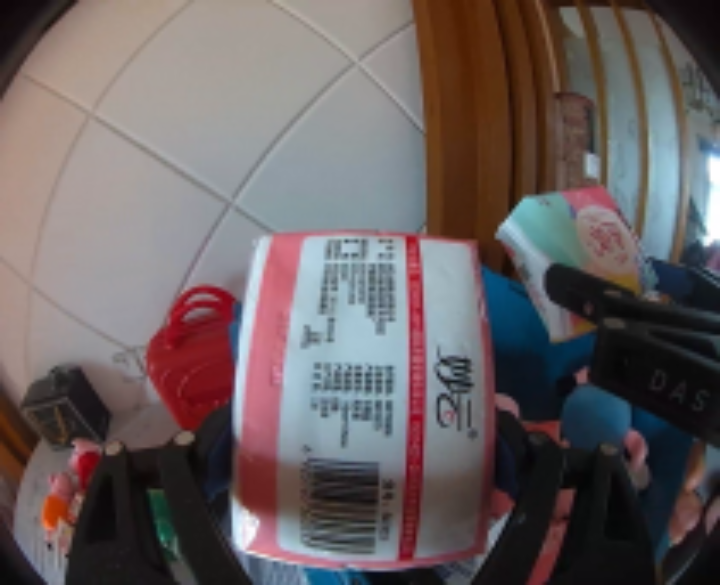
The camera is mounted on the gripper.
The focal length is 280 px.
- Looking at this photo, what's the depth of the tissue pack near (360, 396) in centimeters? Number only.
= 7.7
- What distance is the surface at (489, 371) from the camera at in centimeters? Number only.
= 8.0
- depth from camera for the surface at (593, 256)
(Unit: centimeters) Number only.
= 10.4
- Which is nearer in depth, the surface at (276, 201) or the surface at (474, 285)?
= surface at (474, 285)
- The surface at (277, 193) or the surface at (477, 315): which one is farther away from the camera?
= surface at (277, 193)
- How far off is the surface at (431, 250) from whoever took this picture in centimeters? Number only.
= 9.5
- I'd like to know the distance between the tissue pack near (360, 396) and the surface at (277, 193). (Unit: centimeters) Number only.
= 51.7
